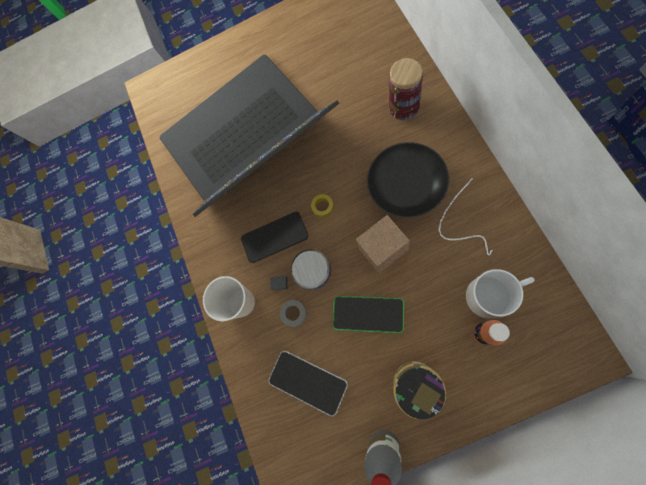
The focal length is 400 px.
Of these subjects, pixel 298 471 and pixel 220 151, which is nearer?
pixel 298 471

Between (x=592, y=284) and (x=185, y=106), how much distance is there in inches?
39.78

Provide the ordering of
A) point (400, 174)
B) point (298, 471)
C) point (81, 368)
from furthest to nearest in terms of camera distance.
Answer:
1. point (81, 368)
2. point (400, 174)
3. point (298, 471)

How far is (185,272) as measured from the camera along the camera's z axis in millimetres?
1694

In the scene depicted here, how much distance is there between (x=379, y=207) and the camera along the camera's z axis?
851mm

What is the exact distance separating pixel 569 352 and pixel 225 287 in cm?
69.8

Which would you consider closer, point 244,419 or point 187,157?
point 244,419

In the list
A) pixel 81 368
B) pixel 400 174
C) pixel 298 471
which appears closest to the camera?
pixel 298 471

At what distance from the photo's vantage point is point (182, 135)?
3.320 ft

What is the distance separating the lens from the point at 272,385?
2.733ft

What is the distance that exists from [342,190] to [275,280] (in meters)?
0.26

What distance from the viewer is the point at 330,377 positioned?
0.82 meters

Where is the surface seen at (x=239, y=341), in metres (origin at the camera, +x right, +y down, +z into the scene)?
(-0.184, 0.217, 0.875)

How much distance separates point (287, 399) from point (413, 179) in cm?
54.7

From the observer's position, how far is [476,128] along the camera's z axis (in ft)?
2.94

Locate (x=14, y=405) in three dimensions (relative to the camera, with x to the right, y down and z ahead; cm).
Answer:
(-130.3, 68.8, 168.4)

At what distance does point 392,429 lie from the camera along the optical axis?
0.78 metres

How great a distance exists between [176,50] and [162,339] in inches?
55.13

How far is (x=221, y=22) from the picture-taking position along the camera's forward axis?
1.98 metres

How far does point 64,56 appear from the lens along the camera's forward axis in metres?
1.82

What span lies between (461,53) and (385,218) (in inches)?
14.60

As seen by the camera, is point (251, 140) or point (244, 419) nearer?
point (244, 419)

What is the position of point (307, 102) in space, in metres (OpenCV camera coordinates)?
(-0.038, -0.342, 0.973)
